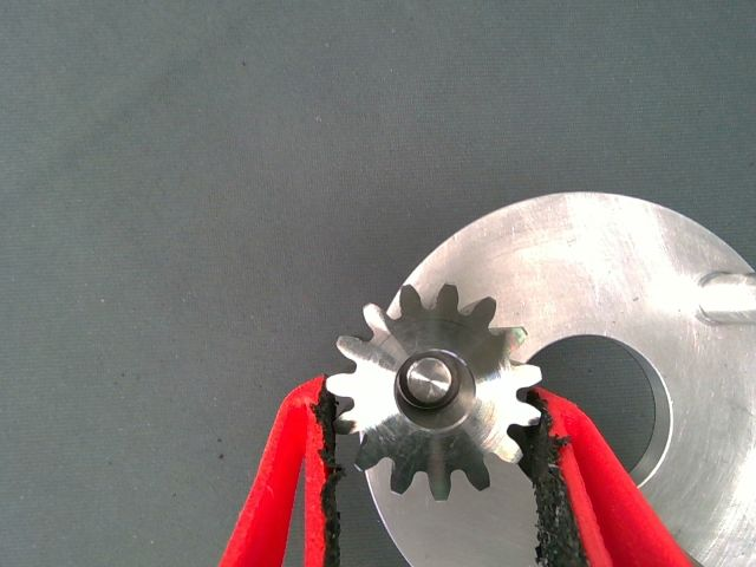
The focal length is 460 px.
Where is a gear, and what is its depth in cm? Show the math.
Pixel: (434, 384)
Opposite edges: (398, 317), (486, 487)
Size in pixels = √((486 - 398)² + (487 - 317)²) = 191 px
Actual size ≈ 3.6 cm
Depth = focal length · actual size / size in pixels = 460 · 3.6 / 191 = 8.7 cm
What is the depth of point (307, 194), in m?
0.143
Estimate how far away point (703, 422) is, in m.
0.135
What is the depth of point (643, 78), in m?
0.147
